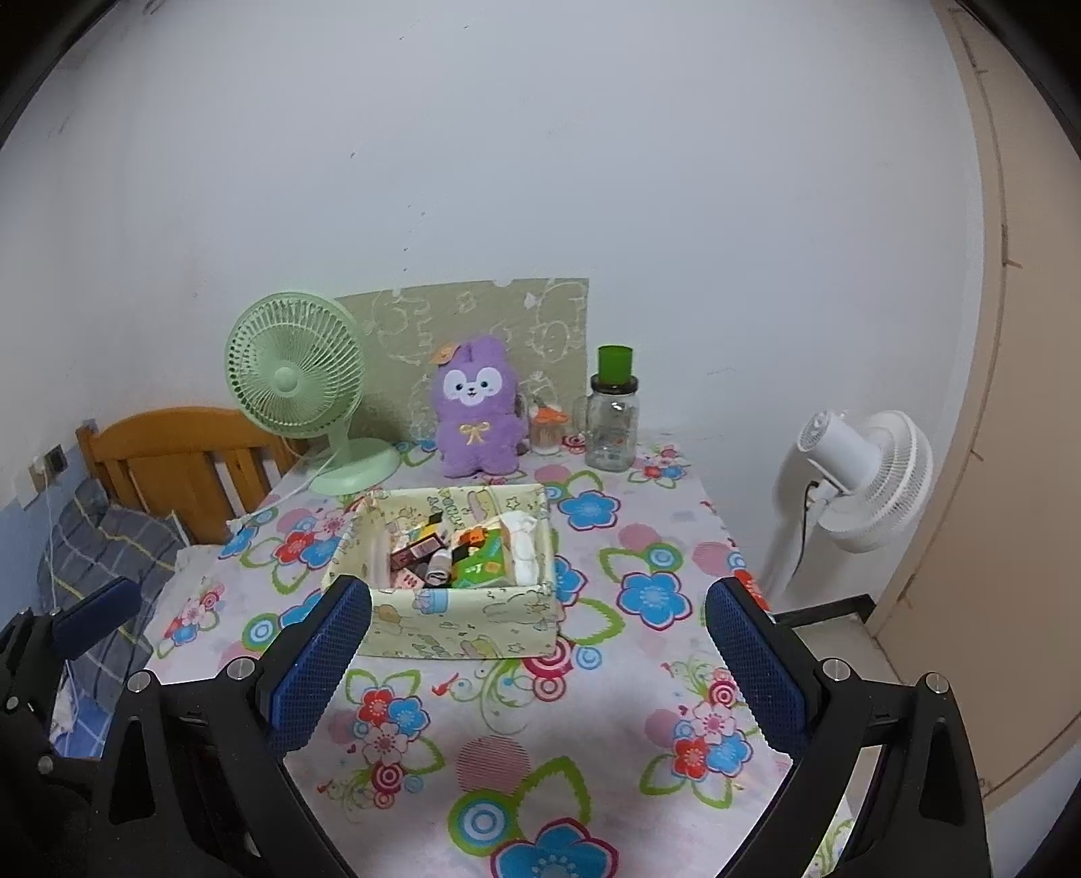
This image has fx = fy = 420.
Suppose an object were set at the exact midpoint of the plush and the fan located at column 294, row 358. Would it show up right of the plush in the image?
no
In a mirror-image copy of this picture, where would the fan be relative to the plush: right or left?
right
